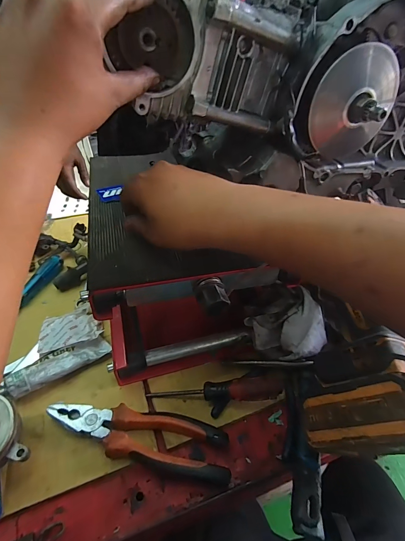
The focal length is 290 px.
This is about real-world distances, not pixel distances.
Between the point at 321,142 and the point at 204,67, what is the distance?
0.464ft

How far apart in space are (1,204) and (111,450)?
0.811 feet

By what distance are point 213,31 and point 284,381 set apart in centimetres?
37.1

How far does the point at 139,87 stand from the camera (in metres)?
0.25

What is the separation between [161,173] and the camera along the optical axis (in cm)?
25.8

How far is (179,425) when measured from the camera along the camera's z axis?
1.017 feet

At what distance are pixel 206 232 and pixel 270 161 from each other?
0.14m

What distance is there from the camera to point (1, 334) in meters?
0.19

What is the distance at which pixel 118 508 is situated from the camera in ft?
0.90

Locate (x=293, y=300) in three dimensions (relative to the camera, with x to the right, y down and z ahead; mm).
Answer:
(114, 37, 361)

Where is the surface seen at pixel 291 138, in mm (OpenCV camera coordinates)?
(87, -128, 284)

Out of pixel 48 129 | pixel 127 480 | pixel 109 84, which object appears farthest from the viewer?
pixel 127 480

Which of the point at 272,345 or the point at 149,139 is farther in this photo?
the point at 149,139

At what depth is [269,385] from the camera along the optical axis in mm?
321

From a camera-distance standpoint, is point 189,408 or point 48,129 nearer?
point 48,129

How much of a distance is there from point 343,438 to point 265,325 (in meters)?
0.15

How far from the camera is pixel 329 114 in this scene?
11.54 inches

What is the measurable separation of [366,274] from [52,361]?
1.172ft

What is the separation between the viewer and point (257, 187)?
0.751ft

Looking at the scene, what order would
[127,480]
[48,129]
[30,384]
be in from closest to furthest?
[48,129] → [127,480] → [30,384]

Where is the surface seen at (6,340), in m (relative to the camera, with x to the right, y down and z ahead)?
(-0.132, 0.047, 0.196)

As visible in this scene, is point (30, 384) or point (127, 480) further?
point (30, 384)

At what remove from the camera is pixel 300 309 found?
35.7cm
